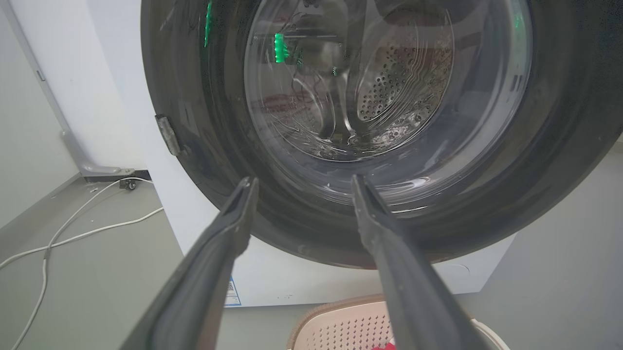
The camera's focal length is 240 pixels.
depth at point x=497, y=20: 25.9 cm
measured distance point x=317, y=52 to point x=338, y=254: 29.0 cm
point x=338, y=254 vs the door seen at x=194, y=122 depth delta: 9.7 cm
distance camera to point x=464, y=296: 55.3 cm
